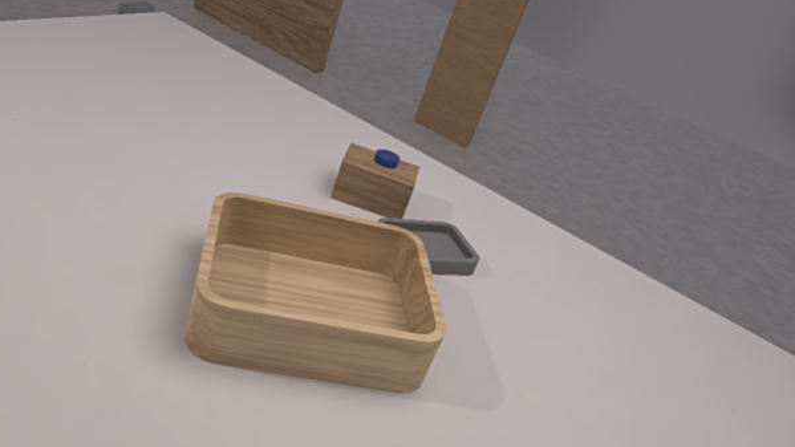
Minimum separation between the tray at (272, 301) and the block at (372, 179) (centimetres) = 10
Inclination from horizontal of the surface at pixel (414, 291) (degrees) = 90
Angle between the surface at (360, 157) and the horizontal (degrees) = 0
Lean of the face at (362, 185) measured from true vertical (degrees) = 0
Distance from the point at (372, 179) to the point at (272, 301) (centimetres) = 20
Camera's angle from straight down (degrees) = 62
